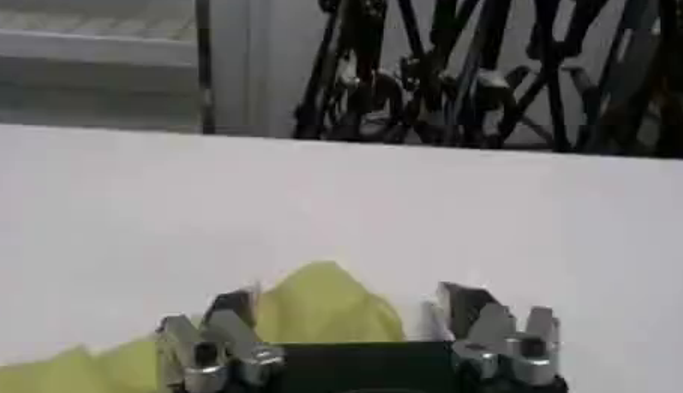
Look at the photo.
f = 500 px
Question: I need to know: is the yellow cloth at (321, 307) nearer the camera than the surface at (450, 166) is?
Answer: yep

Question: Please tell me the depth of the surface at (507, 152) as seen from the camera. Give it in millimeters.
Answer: 385 millimeters

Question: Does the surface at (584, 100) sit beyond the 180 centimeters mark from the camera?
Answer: nope

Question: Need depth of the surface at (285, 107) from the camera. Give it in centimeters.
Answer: 140.0 centimeters

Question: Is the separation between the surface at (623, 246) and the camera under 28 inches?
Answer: yep

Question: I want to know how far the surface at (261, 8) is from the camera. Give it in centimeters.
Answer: 126.8 centimeters

